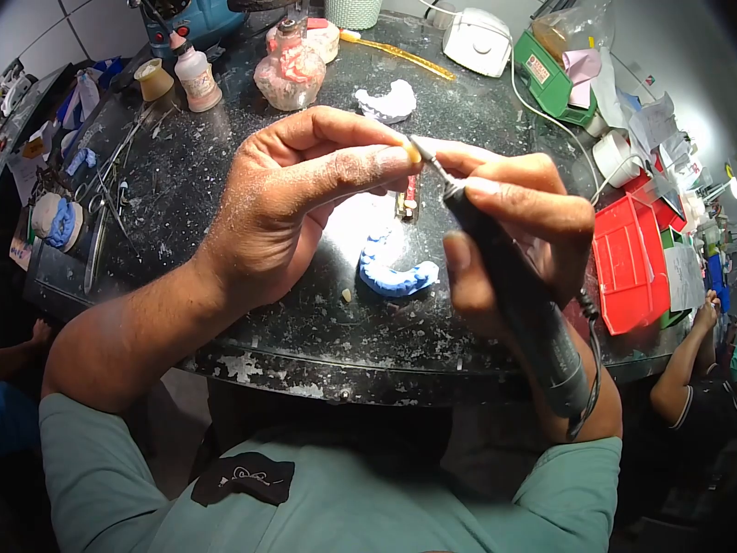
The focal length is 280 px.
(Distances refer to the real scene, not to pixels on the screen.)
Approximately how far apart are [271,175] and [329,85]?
247 mm

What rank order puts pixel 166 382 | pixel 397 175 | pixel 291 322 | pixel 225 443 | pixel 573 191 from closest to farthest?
1. pixel 397 175
2. pixel 291 322
3. pixel 573 191
4. pixel 225 443
5. pixel 166 382

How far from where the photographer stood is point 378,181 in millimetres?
125

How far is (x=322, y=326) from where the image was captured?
229 millimetres

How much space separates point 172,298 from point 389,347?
0.171 meters

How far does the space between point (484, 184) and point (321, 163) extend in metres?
0.070

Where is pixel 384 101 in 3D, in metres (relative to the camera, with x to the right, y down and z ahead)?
(0.020, -0.190, 0.266)

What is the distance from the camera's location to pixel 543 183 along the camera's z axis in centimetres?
10.1

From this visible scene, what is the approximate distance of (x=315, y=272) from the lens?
0.236 m

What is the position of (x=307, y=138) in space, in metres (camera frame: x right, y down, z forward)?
(-0.031, -0.072, 0.132)

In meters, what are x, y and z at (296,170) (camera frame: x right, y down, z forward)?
(-0.032, -0.048, 0.118)

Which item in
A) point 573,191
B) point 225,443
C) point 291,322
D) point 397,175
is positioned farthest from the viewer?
point 225,443

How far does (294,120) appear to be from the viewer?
0.419 feet

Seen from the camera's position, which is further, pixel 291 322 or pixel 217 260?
pixel 291 322

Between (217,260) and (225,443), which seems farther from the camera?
(225,443)

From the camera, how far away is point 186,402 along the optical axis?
2.697ft

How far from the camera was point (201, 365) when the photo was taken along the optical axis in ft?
0.671

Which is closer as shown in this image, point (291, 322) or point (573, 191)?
point (291, 322)

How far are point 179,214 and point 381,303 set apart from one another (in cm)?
20.9

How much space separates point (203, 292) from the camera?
0.136 meters

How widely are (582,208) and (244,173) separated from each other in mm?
152

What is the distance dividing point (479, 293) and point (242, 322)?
0.611 feet

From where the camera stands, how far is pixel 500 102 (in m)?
0.333
